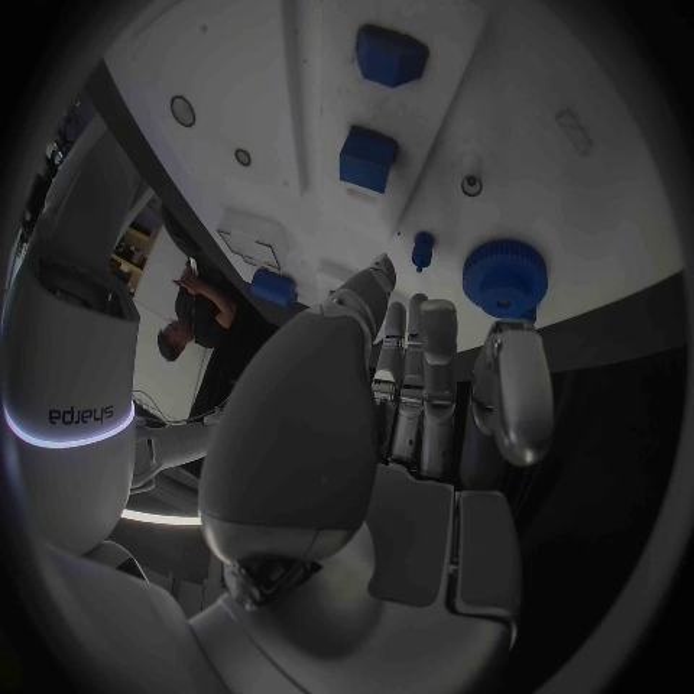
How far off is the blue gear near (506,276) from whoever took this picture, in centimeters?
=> 8.7
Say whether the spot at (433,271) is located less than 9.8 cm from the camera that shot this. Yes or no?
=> no
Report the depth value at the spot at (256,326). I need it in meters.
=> 1.431
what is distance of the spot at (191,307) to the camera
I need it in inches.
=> 42.9
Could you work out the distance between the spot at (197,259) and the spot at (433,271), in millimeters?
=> 1406
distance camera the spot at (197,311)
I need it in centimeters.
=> 110.6
